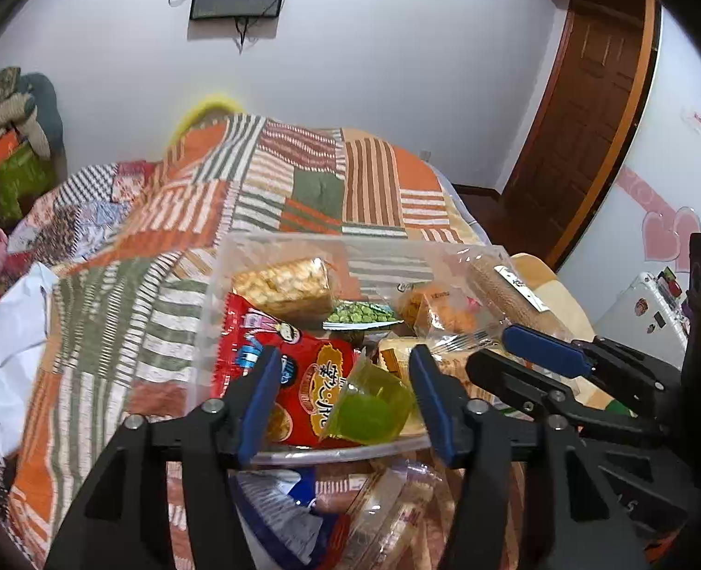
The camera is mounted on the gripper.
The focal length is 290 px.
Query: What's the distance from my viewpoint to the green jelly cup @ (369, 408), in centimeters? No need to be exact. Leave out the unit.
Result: 14
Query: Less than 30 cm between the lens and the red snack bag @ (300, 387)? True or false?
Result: True.
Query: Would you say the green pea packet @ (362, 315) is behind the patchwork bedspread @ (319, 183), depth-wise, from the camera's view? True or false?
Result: False.
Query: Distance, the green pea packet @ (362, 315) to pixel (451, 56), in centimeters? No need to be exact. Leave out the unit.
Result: 173
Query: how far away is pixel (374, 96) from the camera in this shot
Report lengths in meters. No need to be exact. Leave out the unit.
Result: 1.28
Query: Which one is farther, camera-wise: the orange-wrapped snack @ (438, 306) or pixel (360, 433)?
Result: orange-wrapped snack @ (438, 306)
